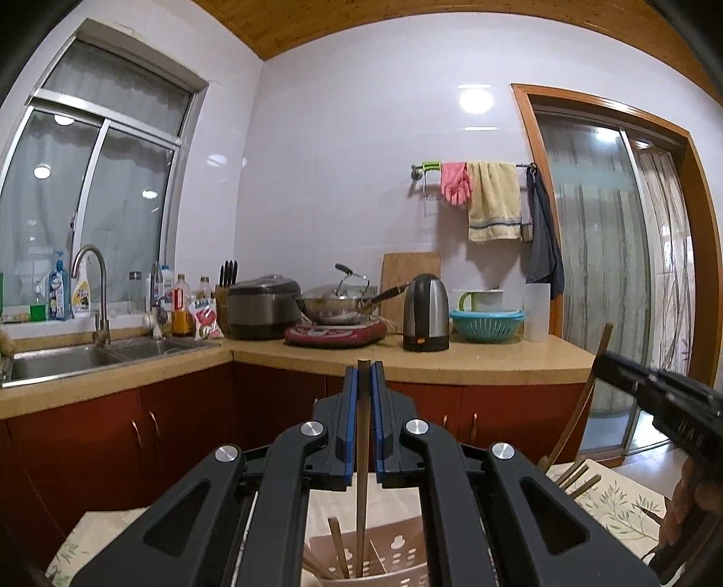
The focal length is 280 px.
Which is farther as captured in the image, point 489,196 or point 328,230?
point 328,230

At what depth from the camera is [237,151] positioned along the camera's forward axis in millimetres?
1501

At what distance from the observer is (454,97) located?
1105 millimetres

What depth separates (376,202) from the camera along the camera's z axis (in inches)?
49.74

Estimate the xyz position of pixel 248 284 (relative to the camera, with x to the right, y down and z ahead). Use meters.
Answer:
(-0.443, -0.075, 1.002)

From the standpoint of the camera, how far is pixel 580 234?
114.7 cm

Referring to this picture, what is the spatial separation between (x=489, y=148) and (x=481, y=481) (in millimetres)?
1397

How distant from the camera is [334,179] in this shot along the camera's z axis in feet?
4.37

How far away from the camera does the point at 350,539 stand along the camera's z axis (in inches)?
7.63

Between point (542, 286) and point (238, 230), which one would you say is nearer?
point (542, 286)

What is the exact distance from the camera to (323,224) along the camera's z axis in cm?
135.8

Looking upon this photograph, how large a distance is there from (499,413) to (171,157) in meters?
1.95

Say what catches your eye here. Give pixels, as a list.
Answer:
- perforated holder (393, 556)
- upright chopstick (362, 434)

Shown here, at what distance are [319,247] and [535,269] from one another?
101.1 cm

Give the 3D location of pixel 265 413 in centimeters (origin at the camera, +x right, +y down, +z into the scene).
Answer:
(-32.3, 36.3, 82.7)

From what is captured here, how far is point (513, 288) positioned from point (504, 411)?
661 millimetres

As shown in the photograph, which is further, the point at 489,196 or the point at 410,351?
the point at 489,196

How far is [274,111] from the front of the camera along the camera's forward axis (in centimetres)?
147.0
